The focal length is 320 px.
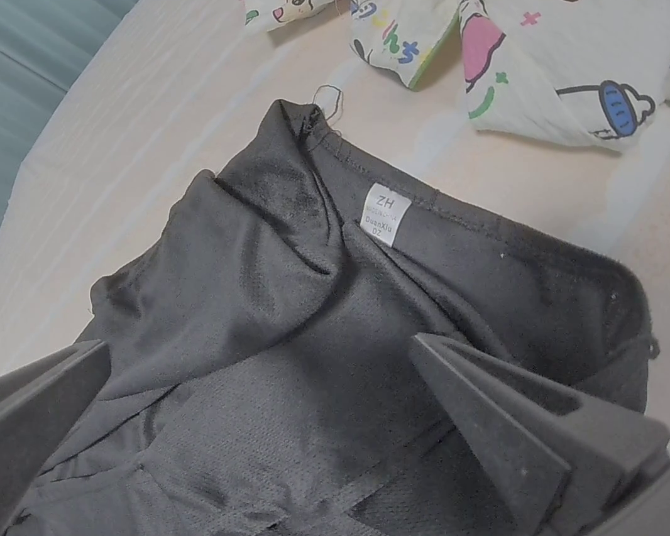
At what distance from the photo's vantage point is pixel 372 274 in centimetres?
13.8

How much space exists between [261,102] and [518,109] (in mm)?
168

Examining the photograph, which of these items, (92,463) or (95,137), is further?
(95,137)

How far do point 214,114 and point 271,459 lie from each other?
23.9 centimetres

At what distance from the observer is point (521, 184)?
12.1cm

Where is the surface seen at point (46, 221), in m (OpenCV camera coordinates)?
(-0.468, -0.051, 0.401)

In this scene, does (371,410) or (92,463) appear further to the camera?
(92,463)

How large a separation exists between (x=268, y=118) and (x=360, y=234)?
8.8cm

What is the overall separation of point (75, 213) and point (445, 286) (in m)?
0.433

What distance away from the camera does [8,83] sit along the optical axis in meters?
0.752

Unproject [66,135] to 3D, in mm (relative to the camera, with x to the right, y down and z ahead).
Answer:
(-589, -270, 519)

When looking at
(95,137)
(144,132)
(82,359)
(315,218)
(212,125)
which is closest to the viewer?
(82,359)

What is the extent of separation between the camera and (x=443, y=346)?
93 mm

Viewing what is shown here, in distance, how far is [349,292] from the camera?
140 mm

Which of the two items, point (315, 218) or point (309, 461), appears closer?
point (309, 461)

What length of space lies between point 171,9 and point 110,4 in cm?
87.9

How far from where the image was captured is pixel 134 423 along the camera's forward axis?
17.2cm

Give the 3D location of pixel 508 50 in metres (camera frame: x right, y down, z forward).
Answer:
(0.067, -0.072, 0.098)

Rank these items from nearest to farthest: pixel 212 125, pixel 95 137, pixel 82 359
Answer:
1. pixel 82 359
2. pixel 212 125
3. pixel 95 137

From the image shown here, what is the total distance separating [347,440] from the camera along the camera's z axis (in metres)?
0.117

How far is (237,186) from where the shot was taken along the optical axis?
0.169 metres

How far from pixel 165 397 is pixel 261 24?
0.837ft

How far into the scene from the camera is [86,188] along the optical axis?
0.335 m
